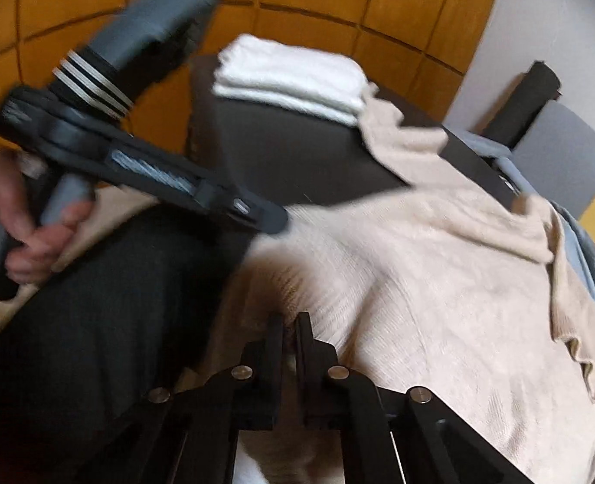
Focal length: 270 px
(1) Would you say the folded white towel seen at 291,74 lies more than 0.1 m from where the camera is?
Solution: yes
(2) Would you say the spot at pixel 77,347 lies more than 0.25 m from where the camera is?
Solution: no
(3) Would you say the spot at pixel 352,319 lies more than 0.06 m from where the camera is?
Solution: yes
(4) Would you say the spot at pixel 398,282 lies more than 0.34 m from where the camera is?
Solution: no
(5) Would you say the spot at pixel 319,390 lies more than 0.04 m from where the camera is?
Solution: yes
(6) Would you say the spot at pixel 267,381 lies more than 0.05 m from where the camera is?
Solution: yes
